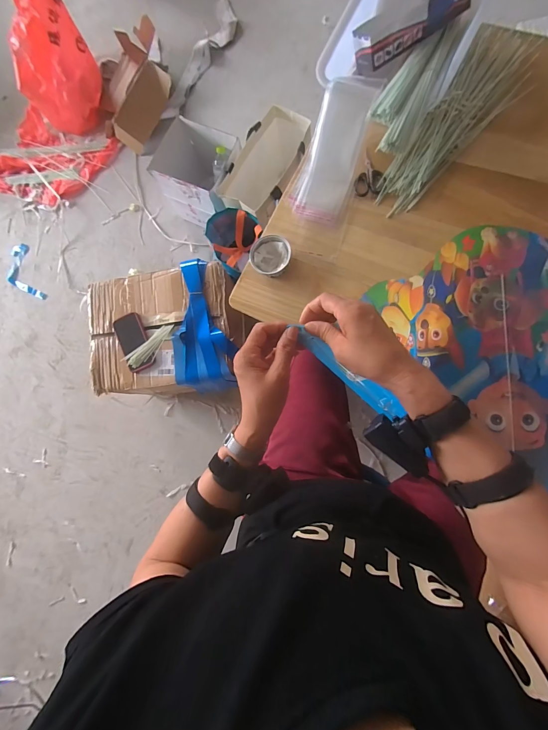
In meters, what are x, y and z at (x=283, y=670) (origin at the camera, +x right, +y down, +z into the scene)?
(0.006, 0.186, 0.188)

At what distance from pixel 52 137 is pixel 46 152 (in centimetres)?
8.5

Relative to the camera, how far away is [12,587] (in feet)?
4.168

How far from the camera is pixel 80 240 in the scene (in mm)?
1411

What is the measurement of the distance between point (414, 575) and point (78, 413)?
4.542 feet

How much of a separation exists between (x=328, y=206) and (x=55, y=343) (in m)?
1.292

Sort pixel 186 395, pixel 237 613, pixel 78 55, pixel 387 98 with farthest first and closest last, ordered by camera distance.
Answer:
pixel 78 55 → pixel 186 395 → pixel 387 98 → pixel 237 613

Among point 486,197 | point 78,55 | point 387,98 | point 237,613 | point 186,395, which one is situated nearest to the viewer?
point 237,613

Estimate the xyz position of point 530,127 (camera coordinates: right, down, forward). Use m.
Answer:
(0.533, -0.493, 0.640)

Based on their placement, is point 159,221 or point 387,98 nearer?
point 387,98

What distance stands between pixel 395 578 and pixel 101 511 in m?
1.307

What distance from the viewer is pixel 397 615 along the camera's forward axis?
24.4 centimetres

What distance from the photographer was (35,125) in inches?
58.00

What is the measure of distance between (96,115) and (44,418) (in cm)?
142.1

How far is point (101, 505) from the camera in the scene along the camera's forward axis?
124.2 cm

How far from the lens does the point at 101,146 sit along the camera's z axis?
5.002 ft

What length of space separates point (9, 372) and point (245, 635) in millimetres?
1689

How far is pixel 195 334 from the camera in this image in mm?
878

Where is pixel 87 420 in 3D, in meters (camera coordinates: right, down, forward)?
(-0.781, 0.231, 1.291)

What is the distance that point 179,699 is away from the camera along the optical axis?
18.1 cm

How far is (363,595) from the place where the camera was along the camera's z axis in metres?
0.253

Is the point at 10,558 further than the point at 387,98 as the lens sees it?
Yes
